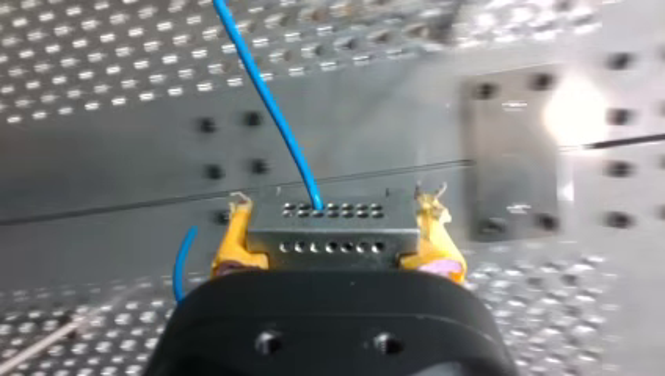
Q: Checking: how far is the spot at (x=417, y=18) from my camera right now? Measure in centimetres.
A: 27.1 cm
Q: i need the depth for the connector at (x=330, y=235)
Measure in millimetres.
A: 128 mm
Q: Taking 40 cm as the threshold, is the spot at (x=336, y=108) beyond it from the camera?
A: nope
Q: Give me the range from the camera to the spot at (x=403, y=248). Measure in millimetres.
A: 128 mm
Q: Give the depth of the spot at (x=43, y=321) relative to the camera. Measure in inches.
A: 13.8 in
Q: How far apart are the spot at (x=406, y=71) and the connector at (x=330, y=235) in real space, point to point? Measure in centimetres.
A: 17.7 cm
